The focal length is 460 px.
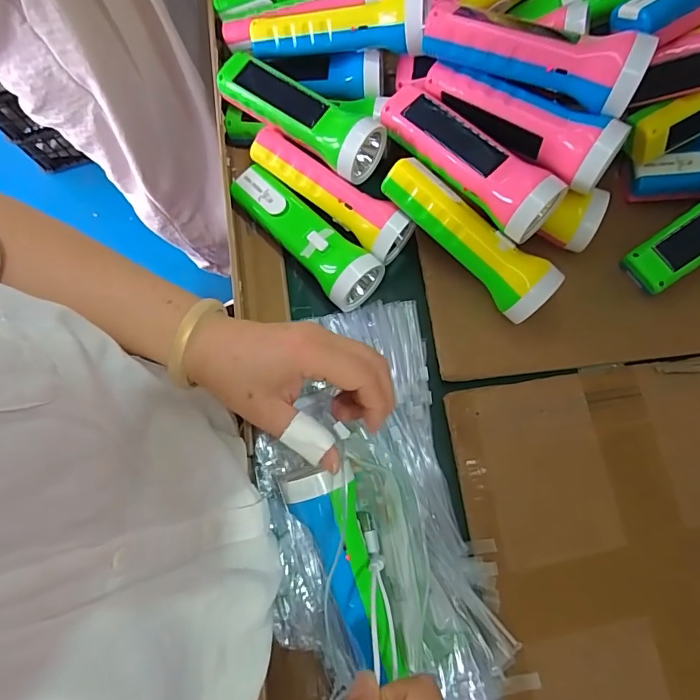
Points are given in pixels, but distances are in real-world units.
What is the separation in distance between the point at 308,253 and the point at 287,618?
296mm

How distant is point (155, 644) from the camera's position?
214 millimetres

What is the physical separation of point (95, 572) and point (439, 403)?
0.893ft

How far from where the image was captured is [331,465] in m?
0.286

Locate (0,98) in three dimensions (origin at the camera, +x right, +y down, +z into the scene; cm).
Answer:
(-78.5, -56.4, 102.5)

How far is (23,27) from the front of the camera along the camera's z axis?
17.60 inches

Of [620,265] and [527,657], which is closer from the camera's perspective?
[527,657]

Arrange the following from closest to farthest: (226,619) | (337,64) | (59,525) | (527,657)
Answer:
(59,525) → (226,619) → (527,657) → (337,64)

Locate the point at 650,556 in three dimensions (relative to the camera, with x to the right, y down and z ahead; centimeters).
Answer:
(23.3, 16.0, 35.4)

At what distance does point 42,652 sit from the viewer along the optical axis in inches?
6.67

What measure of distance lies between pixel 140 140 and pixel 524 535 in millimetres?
728

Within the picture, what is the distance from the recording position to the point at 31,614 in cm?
17.6

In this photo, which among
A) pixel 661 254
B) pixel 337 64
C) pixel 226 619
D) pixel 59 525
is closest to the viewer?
pixel 59 525

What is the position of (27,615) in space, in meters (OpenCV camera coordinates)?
(-0.123, 0.101, 0.175)

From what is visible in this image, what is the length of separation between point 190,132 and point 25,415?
602 mm

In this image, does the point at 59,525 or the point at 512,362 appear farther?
the point at 512,362

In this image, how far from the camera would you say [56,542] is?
19.4cm

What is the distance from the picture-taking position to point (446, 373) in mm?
385

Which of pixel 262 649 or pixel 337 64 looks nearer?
pixel 262 649

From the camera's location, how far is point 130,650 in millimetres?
200

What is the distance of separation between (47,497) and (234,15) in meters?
0.485

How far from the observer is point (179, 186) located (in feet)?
2.566

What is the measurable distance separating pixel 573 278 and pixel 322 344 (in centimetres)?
24.9
